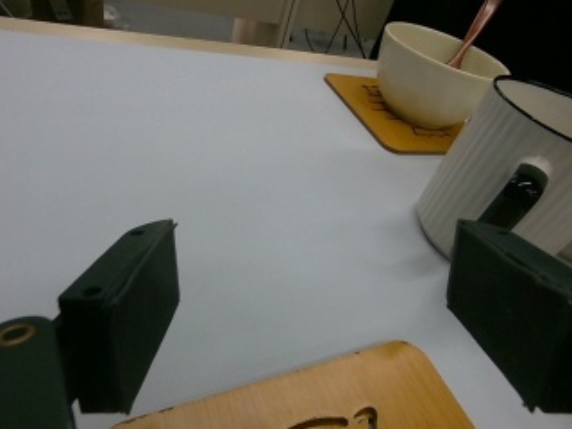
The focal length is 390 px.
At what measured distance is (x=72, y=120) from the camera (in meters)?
0.246

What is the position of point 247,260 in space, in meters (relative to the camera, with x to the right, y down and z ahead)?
(-0.020, 0.024, 0.201)

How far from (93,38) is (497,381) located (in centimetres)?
41.4

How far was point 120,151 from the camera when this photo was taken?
0.780ft

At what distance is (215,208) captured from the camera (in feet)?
0.729

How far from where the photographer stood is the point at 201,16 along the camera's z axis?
94.44 inches

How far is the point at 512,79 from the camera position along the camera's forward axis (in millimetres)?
235

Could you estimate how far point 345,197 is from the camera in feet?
0.865

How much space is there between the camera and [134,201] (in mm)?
210

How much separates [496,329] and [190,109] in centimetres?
26.2

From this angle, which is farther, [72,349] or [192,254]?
[192,254]

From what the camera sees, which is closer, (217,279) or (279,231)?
(217,279)

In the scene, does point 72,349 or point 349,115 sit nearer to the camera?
point 72,349

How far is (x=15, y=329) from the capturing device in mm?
63

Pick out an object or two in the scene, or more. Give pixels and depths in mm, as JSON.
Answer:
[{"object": "white desk", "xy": [174, 161], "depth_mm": 244}]

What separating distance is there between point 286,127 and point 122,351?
0.865 ft

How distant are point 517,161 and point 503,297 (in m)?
0.139

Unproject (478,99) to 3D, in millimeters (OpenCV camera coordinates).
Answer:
(166, -100, 336)
